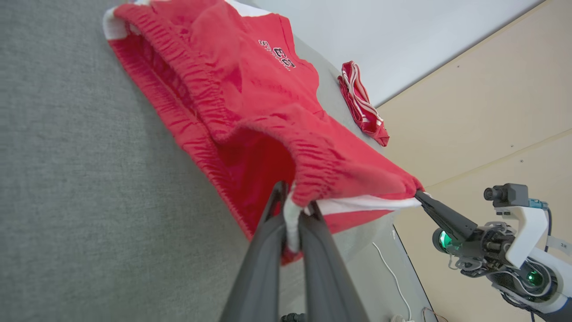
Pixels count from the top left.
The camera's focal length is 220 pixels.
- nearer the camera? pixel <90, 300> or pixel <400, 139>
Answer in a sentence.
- Pixel <90, 300> is the nearer one.
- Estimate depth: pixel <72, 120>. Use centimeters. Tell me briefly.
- Maybe 10.9 cm.
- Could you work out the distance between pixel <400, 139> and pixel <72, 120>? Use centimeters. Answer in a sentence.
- It's about 151.4 cm.
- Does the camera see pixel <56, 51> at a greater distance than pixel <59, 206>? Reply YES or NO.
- YES
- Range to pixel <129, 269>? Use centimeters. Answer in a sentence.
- I'd say 10.1 cm.
